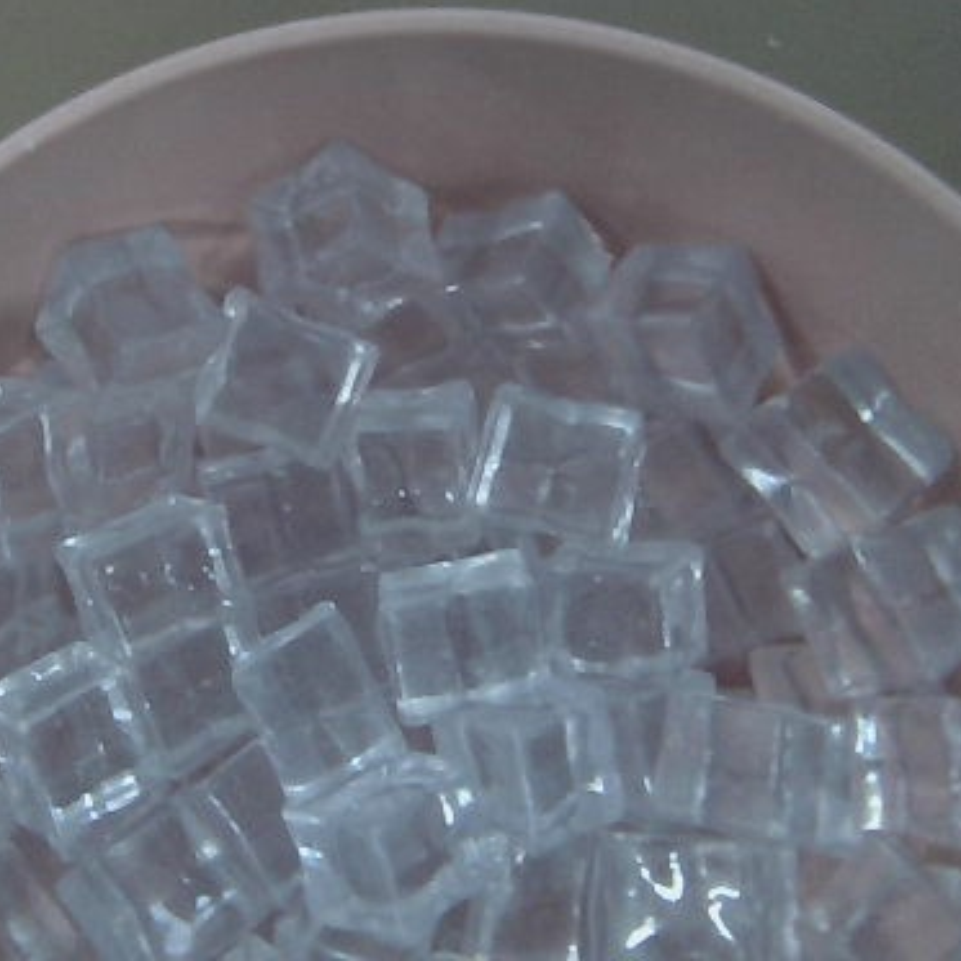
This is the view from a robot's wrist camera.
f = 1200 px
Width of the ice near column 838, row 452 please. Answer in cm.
2.9 centimetres.
